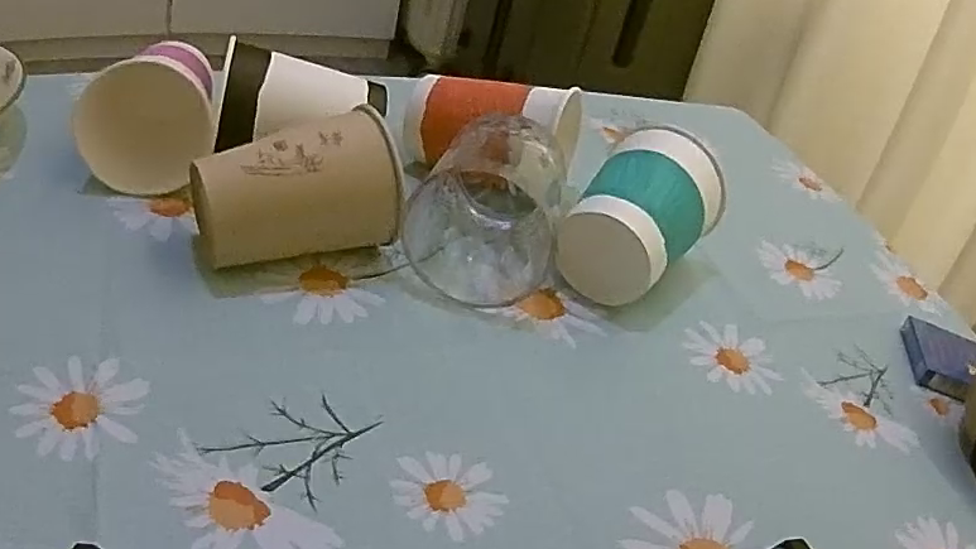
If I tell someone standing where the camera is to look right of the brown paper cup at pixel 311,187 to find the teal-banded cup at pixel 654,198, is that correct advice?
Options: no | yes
yes

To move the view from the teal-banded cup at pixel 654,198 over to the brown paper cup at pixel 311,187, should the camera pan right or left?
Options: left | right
left

